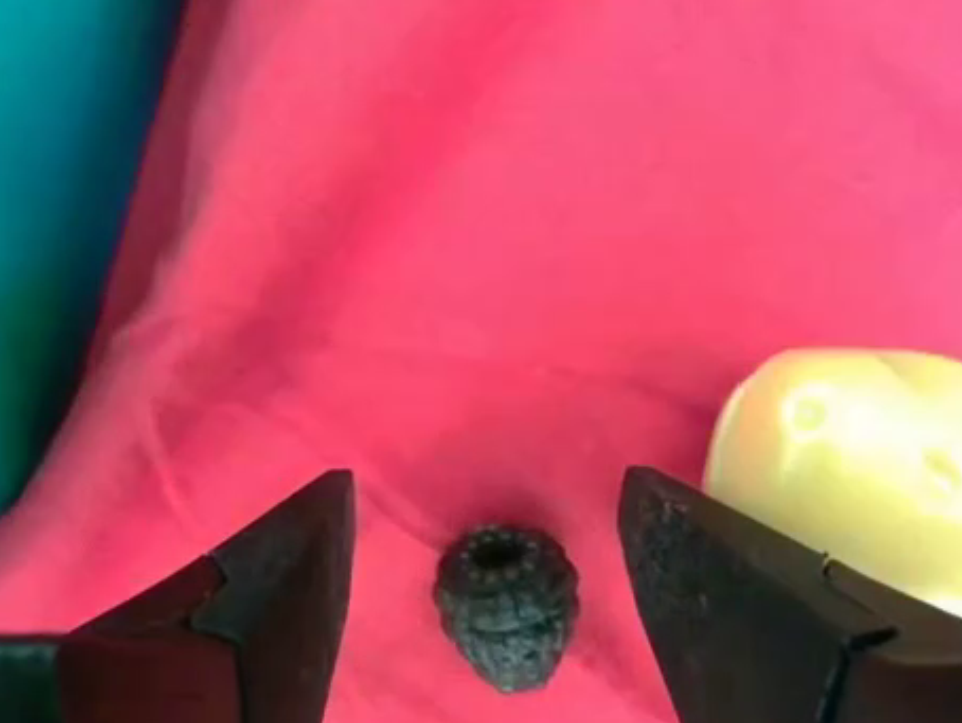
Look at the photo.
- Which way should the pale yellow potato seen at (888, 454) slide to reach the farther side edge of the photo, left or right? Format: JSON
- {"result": "left"}
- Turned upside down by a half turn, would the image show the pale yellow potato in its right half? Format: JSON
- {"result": "no"}
